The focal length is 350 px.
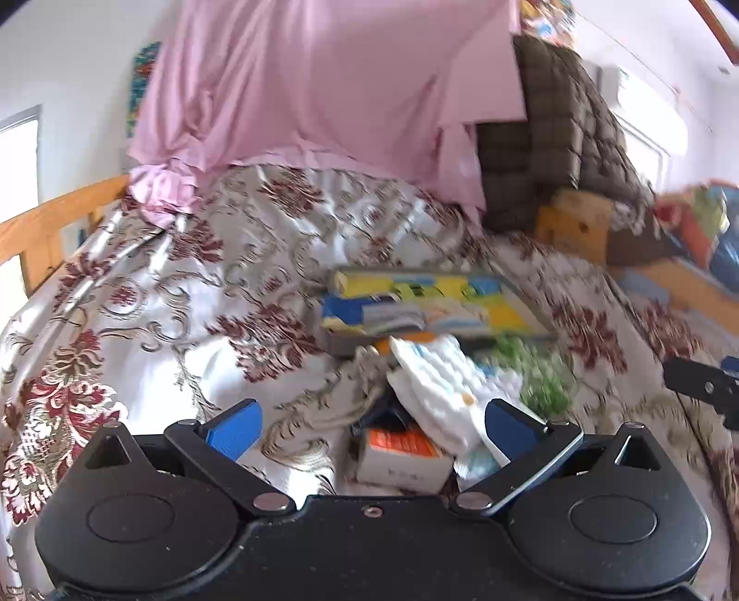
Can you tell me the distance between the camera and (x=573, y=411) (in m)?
0.393

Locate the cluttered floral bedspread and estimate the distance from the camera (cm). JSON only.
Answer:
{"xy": [185, 277], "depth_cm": 45.0}

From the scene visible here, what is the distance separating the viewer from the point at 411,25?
2.956ft

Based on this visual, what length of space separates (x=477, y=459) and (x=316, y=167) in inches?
30.68

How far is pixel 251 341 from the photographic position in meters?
0.406

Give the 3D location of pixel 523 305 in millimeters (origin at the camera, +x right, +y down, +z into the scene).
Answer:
(281, -26, 606)

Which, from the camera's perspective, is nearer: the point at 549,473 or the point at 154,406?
the point at 549,473

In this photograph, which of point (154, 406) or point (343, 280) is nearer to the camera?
point (154, 406)

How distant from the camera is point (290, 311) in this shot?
523 mm

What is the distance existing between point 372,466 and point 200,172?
0.908 meters

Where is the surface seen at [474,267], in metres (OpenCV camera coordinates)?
(0.235, -0.120, 0.778)

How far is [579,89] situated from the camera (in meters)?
0.680

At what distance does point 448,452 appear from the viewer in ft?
0.912

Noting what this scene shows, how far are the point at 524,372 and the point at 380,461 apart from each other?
22.4 centimetres

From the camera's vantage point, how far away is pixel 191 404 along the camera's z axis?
297mm

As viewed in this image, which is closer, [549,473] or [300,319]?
[549,473]

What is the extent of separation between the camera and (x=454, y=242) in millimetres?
800

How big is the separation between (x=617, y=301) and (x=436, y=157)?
0.672 meters
